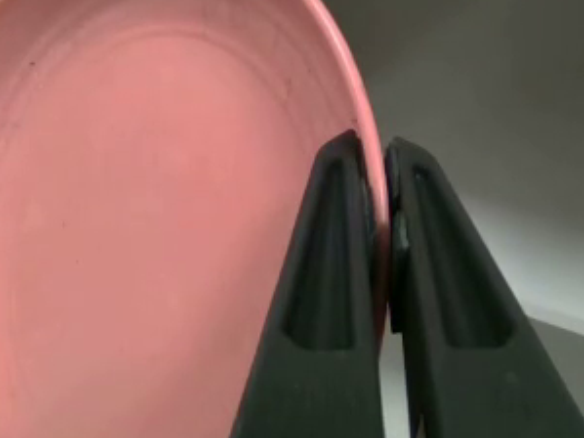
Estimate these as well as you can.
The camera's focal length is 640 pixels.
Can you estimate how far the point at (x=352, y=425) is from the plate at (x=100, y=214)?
12.4 cm
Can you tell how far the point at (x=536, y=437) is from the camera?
6.7 cm
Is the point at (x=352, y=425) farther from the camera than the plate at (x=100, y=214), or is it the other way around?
the plate at (x=100, y=214)
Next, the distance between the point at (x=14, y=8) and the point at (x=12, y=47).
1.1 cm
